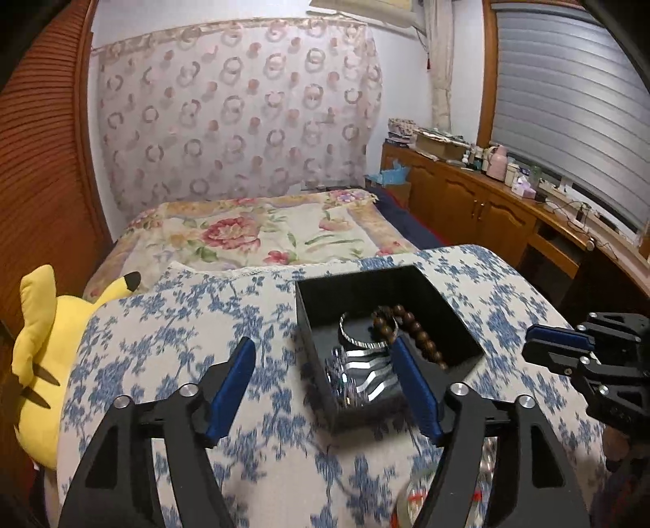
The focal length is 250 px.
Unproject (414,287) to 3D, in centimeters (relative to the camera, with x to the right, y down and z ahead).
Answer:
(9.5, 1.2, 25.4)

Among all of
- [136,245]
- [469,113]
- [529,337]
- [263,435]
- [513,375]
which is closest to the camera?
[529,337]

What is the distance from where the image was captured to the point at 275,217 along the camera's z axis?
1120 mm

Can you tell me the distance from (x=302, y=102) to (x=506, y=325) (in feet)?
6.523

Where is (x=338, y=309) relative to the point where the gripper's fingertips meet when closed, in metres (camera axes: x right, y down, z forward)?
(0.014, -0.001, 0.122)

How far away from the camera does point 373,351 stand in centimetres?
21.9

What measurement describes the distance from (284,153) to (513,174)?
168.2 cm

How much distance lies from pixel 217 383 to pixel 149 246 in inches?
40.02

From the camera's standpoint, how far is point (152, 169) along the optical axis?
147.4 centimetres

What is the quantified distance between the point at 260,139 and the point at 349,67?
3.135 feet

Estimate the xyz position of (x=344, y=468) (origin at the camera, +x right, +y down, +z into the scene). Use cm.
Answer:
(1.5, 14.1, 14.3)

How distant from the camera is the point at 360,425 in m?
0.168

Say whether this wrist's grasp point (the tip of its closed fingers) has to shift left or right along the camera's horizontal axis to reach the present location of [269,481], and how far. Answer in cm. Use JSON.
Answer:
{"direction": "left", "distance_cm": 3.9}

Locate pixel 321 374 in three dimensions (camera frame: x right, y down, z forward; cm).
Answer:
(-0.2, 6.8, 16.4)

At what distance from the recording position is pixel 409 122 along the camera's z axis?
73.78 inches

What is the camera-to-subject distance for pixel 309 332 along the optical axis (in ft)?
0.599

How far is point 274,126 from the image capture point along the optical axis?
1.654 meters

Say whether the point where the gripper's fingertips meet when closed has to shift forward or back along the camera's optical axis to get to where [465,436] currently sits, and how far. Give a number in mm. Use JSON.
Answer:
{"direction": "back", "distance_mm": 80}

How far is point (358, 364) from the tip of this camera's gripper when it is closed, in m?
0.092

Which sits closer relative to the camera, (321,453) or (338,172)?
(321,453)

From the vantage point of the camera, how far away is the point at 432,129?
5.043 ft

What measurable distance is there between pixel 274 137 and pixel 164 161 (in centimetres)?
89.4

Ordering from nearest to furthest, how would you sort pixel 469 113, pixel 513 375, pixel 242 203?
pixel 513 375, pixel 242 203, pixel 469 113

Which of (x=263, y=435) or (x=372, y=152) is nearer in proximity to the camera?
(x=263, y=435)

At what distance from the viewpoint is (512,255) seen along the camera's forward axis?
1.090 meters

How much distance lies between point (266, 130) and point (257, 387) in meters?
1.939

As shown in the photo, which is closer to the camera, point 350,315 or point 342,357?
point 342,357
